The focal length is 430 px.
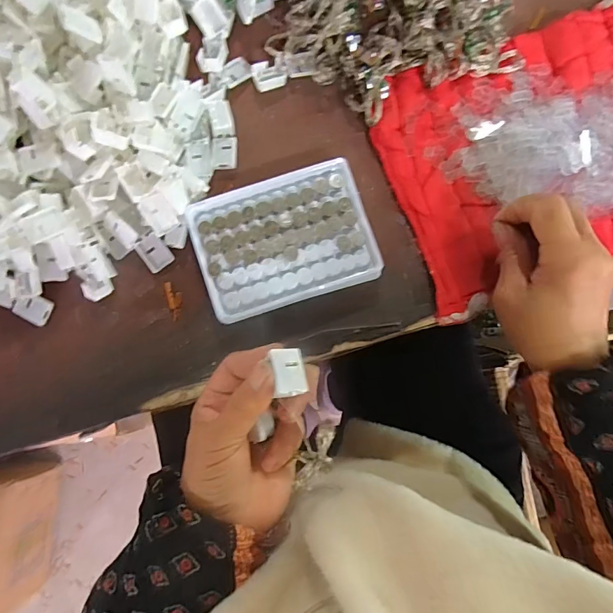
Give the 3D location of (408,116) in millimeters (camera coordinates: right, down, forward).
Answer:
(83, -154, 362)

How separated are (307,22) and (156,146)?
0.536 ft

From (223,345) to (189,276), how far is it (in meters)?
0.062

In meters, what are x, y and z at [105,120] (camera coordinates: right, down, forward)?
(-0.147, -0.134, 0.320)

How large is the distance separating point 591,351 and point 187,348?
0.287 m

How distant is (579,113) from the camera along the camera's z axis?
0.360 m

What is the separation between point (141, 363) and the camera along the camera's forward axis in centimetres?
33.6

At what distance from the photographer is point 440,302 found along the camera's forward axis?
339mm

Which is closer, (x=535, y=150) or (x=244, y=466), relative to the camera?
(x=244, y=466)

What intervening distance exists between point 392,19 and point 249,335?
28.9 centimetres

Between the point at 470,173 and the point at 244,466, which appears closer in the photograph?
the point at 244,466

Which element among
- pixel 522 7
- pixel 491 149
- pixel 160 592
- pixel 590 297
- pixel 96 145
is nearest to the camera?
pixel 160 592

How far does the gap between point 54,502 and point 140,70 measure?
37.77 inches

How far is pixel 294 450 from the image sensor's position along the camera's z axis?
0.262m

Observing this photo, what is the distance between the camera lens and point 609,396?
0.873ft

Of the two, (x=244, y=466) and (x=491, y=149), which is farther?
(x=491, y=149)

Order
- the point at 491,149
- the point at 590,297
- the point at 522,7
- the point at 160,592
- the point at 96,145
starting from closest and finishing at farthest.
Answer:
1. the point at 160,592
2. the point at 590,297
3. the point at 96,145
4. the point at 491,149
5. the point at 522,7

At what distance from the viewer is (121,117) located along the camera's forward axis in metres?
0.324

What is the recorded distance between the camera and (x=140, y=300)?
0.345 m

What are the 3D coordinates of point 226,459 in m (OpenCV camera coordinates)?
(-0.045, 0.088, 0.236)

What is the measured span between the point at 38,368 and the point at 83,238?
0.108m

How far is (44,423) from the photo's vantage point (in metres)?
0.323

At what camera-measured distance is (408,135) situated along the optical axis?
35.9 cm
